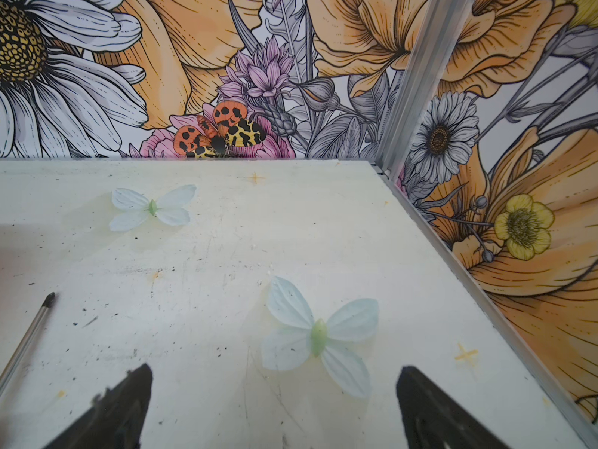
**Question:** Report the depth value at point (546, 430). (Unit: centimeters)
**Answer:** 19.3 cm from the camera.

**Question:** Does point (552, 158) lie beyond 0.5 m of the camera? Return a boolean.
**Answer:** False

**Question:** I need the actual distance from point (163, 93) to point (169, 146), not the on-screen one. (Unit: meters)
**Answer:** Best guess: 0.075 m.

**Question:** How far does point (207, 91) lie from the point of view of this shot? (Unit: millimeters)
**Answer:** Looks like 380 mm.

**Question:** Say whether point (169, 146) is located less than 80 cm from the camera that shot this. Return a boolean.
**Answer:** True

